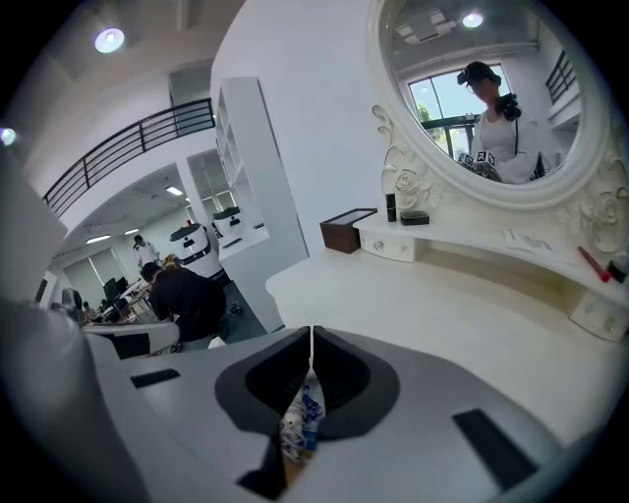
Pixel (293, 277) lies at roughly 0.43 meters from the camera.
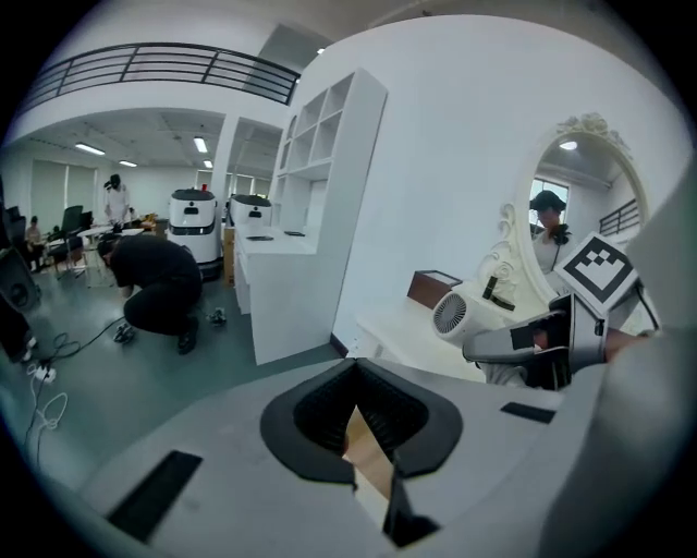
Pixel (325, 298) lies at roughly 1.07 meters from the camera.
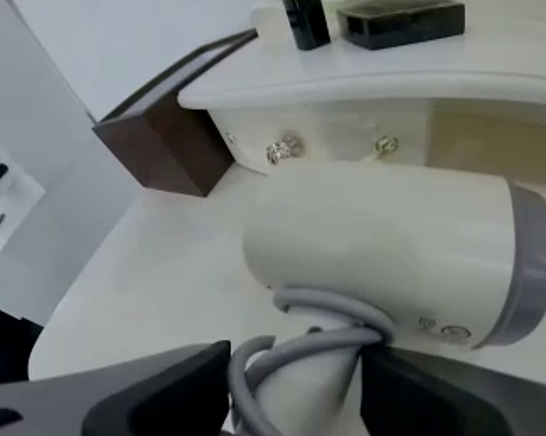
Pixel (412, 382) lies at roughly 0.06 meters from the camera.
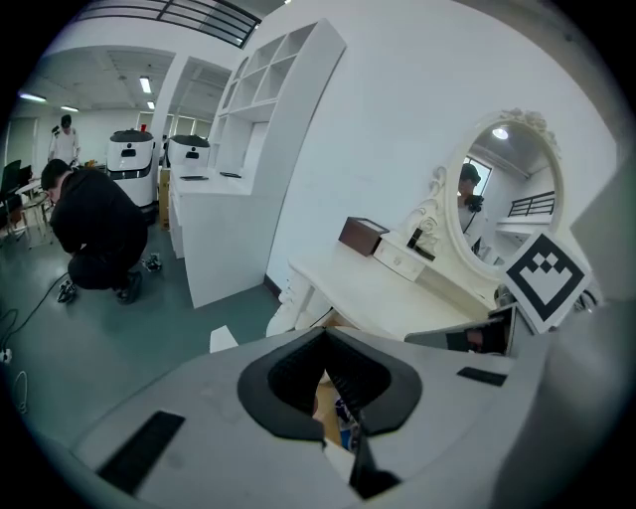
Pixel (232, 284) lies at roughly 0.97 meters from the camera.
